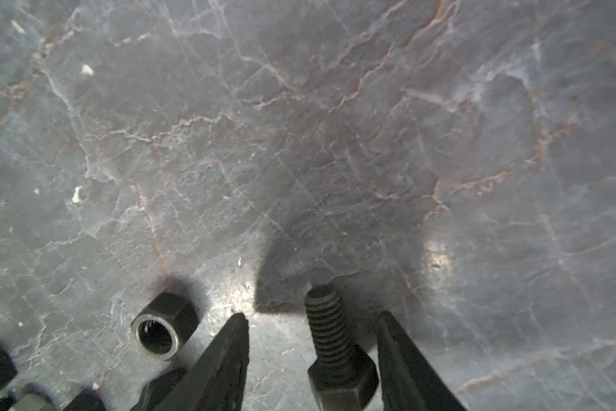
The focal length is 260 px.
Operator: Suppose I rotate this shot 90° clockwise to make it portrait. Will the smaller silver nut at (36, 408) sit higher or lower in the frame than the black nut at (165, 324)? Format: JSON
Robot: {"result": "higher"}
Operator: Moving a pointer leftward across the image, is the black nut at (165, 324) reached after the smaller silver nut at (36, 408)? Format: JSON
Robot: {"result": "no"}
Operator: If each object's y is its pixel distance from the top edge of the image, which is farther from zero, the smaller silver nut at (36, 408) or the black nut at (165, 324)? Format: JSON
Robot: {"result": "the smaller silver nut"}
